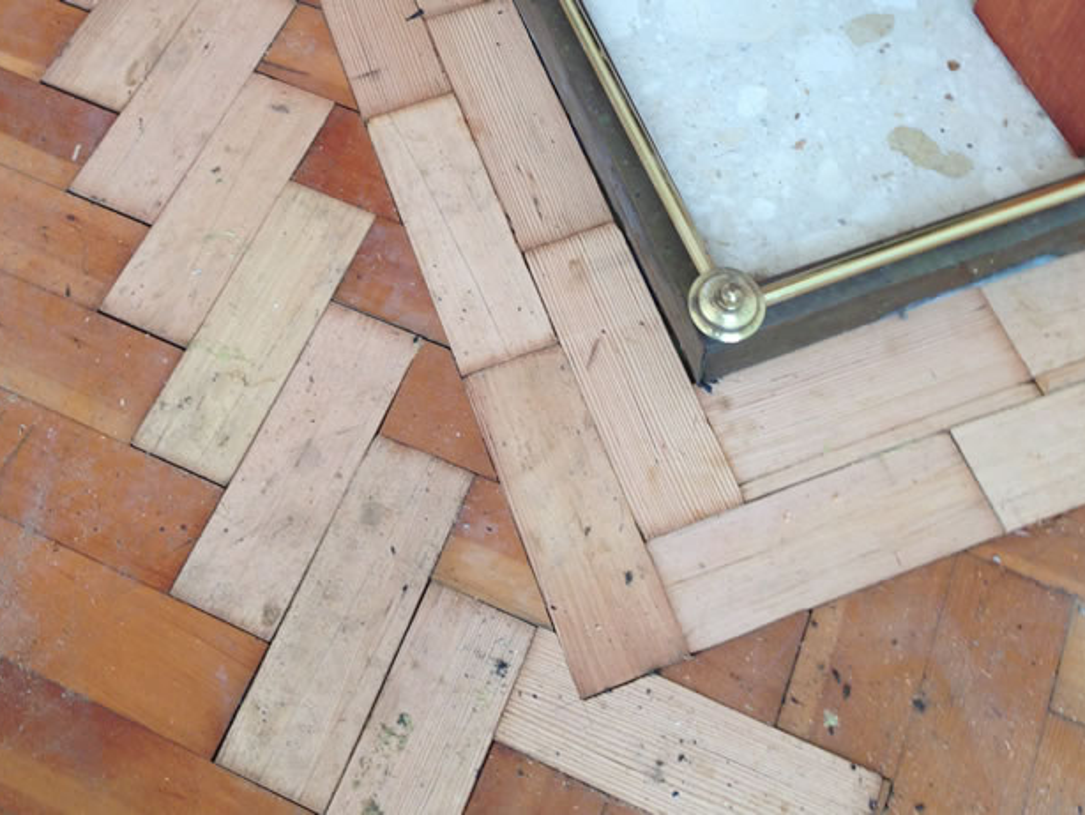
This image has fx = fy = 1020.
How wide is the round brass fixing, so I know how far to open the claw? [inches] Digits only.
1.7
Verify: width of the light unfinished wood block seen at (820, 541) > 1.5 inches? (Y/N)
Y.
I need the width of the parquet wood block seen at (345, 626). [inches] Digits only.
2.9
